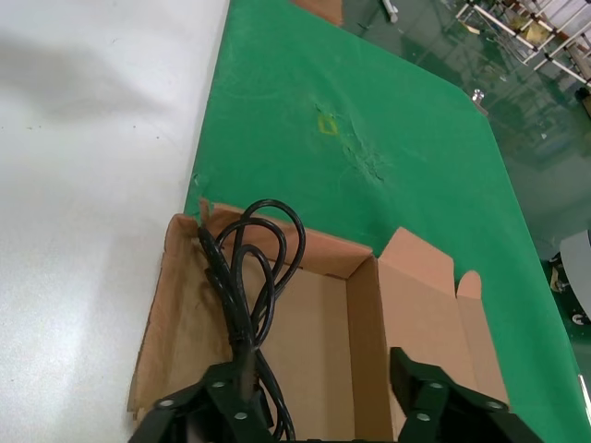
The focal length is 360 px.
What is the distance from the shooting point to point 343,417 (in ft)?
1.106

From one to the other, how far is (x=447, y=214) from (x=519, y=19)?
13.924 ft

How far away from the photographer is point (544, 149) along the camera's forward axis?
3.009 metres

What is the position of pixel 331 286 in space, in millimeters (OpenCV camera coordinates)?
(38, 70, 402)

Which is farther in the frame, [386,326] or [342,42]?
[342,42]

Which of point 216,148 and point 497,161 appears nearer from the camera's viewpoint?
point 216,148

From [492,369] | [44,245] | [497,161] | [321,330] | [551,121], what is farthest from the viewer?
[551,121]

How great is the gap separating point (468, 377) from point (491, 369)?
0.049m

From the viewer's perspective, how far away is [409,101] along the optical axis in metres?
0.681

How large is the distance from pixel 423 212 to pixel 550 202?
8.670ft

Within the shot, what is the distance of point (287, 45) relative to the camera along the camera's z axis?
591 mm

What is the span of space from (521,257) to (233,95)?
0.525m

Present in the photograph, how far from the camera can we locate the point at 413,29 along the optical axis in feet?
9.927

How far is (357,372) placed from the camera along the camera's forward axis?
35.5cm

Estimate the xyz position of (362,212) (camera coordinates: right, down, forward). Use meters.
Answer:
(0.086, -0.014, 0.478)

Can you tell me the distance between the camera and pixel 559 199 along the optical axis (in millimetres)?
2675

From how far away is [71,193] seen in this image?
0.330m

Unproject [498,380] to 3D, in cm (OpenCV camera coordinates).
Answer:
(24.9, 19.5, 44.4)

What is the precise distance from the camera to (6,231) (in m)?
0.292

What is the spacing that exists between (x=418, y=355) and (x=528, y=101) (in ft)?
12.679

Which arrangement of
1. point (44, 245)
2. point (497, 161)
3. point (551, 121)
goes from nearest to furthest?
point (44, 245), point (497, 161), point (551, 121)

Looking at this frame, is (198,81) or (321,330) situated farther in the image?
(198,81)

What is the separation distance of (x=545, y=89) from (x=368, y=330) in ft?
14.681
